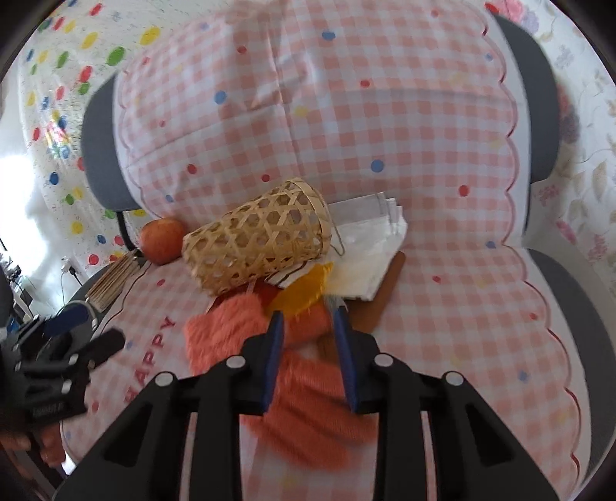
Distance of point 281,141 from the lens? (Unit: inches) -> 9.2 inches
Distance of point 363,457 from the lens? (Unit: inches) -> 4.4 inches
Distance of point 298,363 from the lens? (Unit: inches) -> 6.0 inches
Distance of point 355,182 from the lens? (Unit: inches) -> 10.1 inches
